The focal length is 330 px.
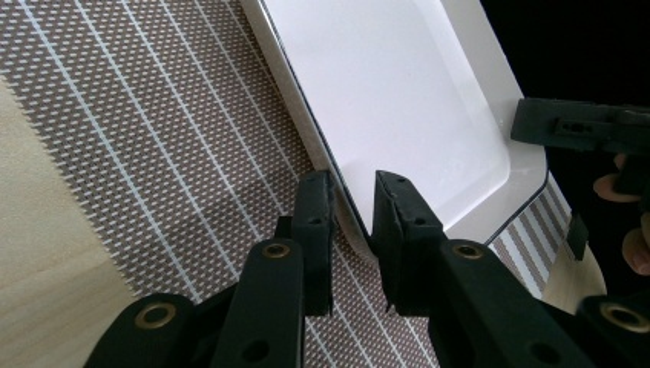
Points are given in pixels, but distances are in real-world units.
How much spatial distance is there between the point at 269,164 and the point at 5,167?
70 millimetres

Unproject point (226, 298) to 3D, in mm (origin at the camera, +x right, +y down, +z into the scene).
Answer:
(-20, 23, 67)

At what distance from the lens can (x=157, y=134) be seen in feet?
0.33

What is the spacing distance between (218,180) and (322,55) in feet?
0.22

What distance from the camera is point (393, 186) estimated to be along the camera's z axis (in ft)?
0.30

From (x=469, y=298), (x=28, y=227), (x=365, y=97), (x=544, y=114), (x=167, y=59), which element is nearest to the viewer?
(x=469, y=298)

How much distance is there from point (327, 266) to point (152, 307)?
0.04m

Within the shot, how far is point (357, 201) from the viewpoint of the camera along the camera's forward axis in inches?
4.89

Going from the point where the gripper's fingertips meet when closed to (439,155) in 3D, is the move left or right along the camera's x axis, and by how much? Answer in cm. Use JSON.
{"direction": "right", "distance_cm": 4.8}

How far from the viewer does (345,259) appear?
0.13 metres

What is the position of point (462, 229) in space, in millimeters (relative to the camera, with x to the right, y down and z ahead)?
(69, 23, 168)

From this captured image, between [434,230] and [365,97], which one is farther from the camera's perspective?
[365,97]

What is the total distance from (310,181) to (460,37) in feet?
0.50

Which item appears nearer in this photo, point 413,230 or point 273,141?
point 413,230

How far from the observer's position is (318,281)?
75 millimetres

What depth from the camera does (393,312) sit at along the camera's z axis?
134mm

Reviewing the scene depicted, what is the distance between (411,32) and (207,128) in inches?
4.88

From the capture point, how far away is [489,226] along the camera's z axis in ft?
0.56

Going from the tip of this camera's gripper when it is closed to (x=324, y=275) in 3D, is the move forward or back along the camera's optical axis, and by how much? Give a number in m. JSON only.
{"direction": "back", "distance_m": 0.039}

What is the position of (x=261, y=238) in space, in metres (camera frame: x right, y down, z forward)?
(-0.021, 0.018, 0.110)

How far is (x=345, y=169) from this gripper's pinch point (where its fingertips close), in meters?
0.02

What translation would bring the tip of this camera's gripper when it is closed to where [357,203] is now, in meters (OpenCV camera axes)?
(0.003, 0.000, 0.011)

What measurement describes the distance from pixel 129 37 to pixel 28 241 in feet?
0.22

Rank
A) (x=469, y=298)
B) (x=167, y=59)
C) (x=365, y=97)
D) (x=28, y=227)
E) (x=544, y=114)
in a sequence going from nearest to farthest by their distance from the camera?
1. (x=469, y=298)
2. (x=28, y=227)
3. (x=167, y=59)
4. (x=365, y=97)
5. (x=544, y=114)

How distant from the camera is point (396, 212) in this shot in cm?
8.1

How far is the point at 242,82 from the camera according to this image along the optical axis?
4.92 inches
